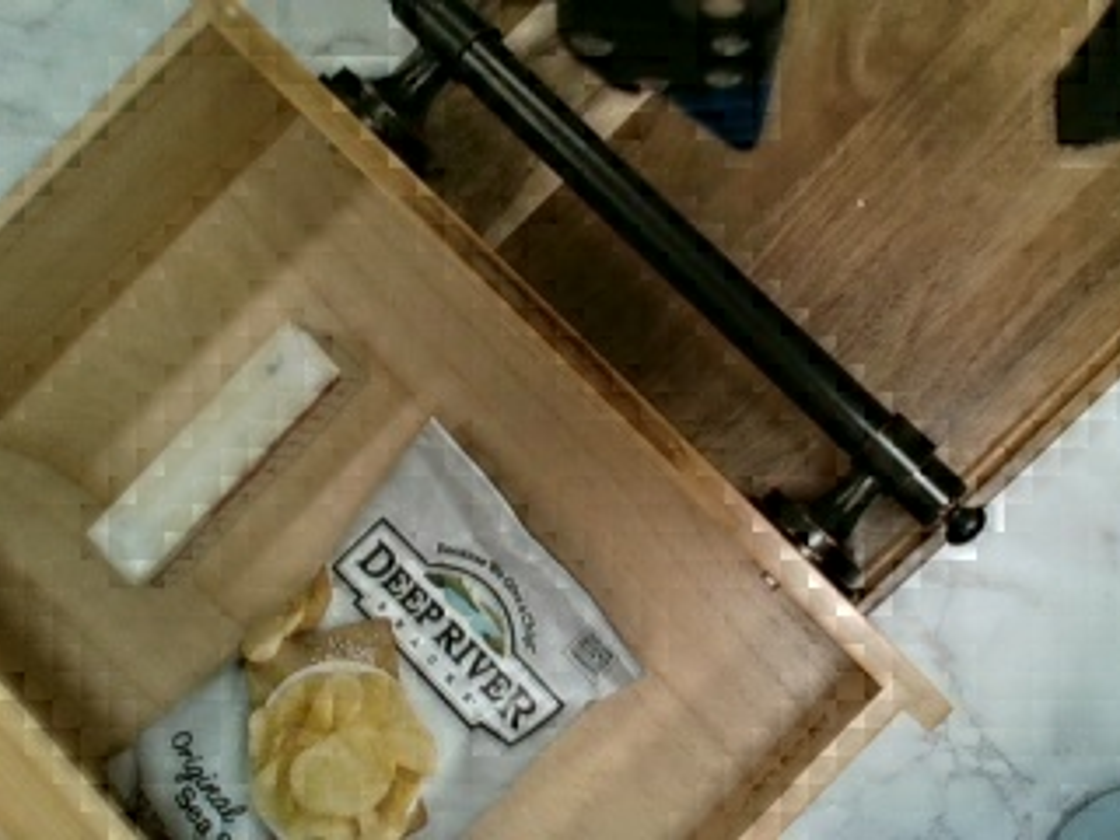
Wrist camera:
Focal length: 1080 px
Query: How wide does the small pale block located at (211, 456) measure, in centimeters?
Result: That'd be about 2.9 cm.
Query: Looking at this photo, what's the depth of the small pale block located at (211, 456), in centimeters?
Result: Its depth is about 42.4 cm.
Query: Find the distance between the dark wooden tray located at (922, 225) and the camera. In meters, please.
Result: Around 0.458 m.
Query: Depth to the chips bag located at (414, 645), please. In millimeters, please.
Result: Looks like 411 mm.
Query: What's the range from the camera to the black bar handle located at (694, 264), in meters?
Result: 0.391 m, roughly.
